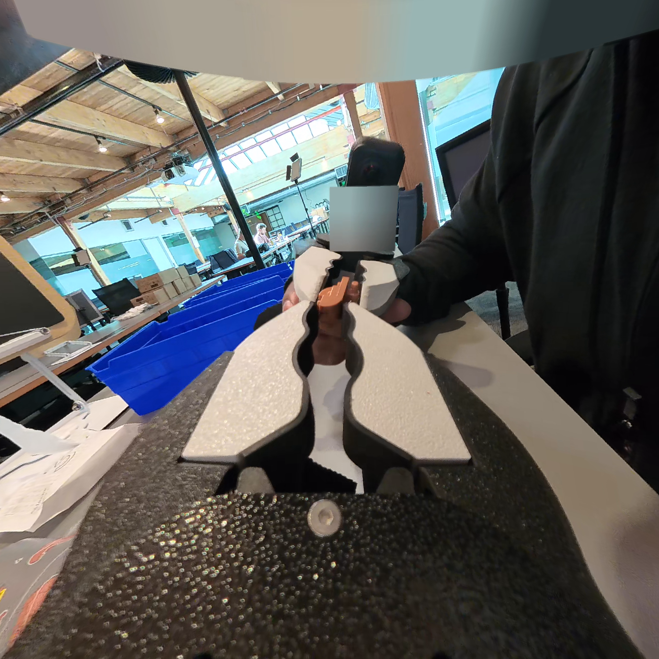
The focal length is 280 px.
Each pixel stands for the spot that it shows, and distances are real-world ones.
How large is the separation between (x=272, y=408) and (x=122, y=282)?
3.57m

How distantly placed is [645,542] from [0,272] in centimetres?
81.0

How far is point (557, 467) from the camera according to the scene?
0.17m

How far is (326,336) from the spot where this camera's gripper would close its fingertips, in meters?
0.10

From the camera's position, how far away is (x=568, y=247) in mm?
205

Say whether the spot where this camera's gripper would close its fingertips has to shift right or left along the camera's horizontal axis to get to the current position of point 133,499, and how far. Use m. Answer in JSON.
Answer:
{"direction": "left", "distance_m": 0.038}

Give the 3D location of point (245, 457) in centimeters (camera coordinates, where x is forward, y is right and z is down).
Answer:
(6.3, -1.9, 2.9)

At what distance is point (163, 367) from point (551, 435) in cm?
44.7

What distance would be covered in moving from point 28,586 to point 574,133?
0.46 meters

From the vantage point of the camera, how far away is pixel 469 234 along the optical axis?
366 mm

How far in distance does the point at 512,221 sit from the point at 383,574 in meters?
0.33

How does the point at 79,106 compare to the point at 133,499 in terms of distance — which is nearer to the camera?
the point at 133,499

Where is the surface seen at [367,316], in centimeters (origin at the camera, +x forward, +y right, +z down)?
(11.3, 1.6, -0.5)

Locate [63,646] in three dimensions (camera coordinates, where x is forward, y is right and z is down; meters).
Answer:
(0.036, -0.035, 0.042)

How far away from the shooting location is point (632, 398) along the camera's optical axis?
17.3 cm

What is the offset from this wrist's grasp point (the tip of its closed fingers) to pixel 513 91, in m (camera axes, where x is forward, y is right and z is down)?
(0.100, 0.162, -0.198)

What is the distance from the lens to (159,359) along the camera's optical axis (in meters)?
0.39

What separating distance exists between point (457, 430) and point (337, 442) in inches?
7.86

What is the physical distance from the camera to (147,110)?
4.46 meters

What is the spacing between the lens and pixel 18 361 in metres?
1.92

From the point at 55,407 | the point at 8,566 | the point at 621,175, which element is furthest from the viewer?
the point at 55,407

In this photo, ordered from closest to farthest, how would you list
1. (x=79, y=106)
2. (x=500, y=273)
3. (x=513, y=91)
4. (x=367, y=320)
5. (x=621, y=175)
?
(x=367, y=320) < (x=621, y=175) < (x=513, y=91) < (x=500, y=273) < (x=79, y=106)

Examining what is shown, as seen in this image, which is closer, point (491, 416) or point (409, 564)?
point (409, 564)

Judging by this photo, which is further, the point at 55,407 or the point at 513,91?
the point at 55,407

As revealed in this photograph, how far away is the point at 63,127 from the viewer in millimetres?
4239

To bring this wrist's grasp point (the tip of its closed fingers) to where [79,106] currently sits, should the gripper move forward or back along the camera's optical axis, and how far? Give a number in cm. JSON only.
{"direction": "forward", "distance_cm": 372.0}

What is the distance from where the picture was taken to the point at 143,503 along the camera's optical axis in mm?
54
